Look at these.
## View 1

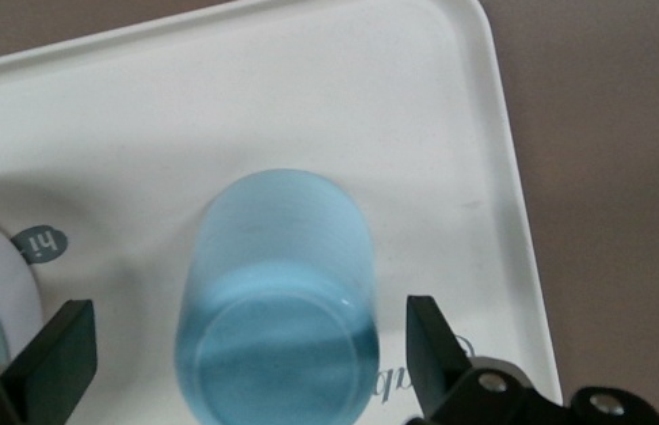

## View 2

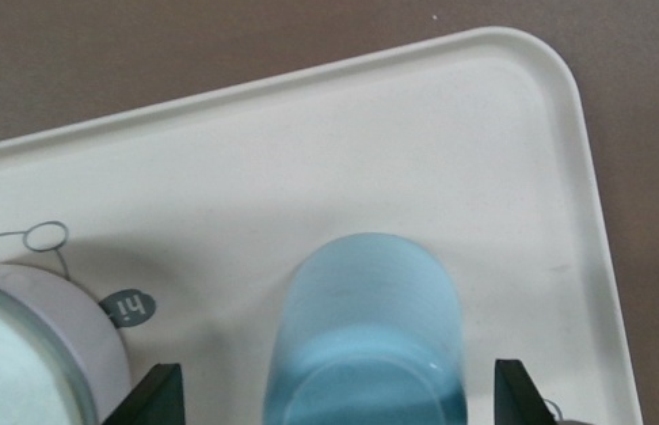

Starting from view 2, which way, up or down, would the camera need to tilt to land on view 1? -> down
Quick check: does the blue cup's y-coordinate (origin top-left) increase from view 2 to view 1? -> no
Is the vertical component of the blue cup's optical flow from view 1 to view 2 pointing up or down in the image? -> down
